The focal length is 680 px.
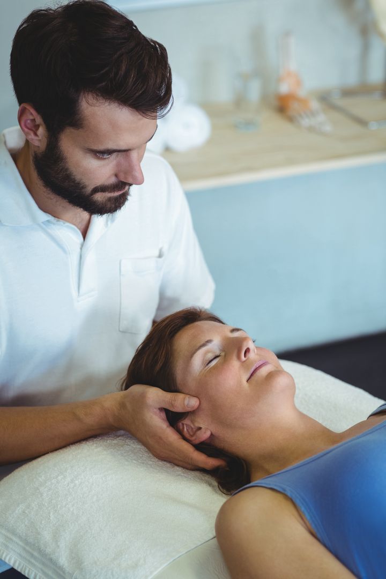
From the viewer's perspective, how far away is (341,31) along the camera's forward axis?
2566 millimetres

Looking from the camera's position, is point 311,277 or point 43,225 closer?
point 43,225

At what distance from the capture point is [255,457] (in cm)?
132

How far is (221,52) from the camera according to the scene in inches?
96.8

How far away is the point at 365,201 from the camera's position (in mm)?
2715

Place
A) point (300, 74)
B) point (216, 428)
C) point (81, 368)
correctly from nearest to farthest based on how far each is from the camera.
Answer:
point (216, 428) → point (81, 368) → point (300, 74)

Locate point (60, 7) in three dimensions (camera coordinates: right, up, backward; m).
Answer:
(-0.27, 0.57, -1.36)

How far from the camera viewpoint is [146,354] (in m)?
1.44

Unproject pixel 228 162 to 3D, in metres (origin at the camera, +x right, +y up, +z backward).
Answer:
(0.11, 0.40, -2.13)

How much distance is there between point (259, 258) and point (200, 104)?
2.10 ft

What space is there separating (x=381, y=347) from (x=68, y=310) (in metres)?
1.79

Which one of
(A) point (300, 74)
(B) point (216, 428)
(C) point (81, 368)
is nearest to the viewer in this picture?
(B) point (216, 428)

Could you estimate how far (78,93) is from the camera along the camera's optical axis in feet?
4.19

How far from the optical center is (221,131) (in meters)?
2.38

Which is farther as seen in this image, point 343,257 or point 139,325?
point 343,257

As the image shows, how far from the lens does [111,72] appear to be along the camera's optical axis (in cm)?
127

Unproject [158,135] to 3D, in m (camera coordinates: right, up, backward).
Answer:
(-0.11, 0.50, -2.22)

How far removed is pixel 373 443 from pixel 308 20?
1.86 meters

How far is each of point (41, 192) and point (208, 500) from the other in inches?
28.5

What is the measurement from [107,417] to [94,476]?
125 millimetres

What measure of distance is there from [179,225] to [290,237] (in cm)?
104

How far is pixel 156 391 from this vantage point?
4.24 feet

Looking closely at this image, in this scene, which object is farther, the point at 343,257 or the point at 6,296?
the point at 343,257
